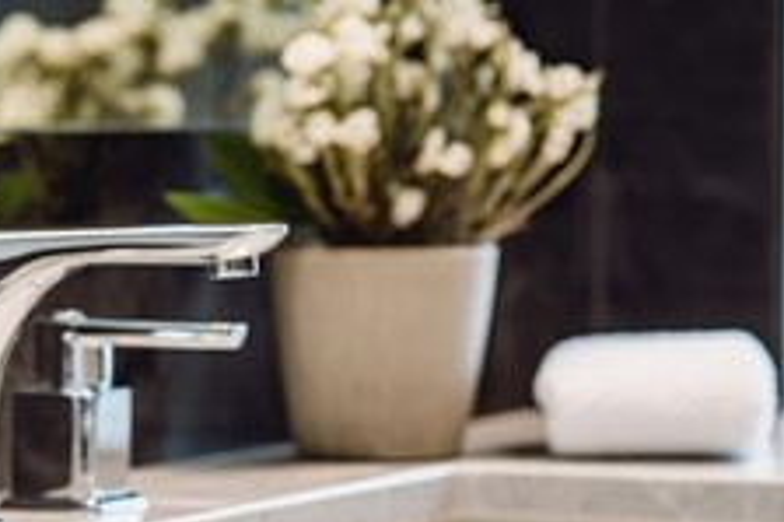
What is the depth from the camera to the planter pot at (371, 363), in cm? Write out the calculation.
Edges: (274, 313), (492, 313)
Physical size across the view ≈ 15.7 cm
Apparent size = 492 - 274 = 218 px
Focal length ≈ 3150 px
Depth = focal length · physical size / apparent size = 3150 · 15.7 / 218 = 226.9 cm
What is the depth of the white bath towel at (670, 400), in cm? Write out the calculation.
Edges: (533, 393), (778, 393)
Physical size across the view ≈ 17.6 cm
Apparent size = 778 - 533 = 245 px
Depth = focal length · physical size / apparent size = 3150 · 17.6 / 245 = 226.3 cm
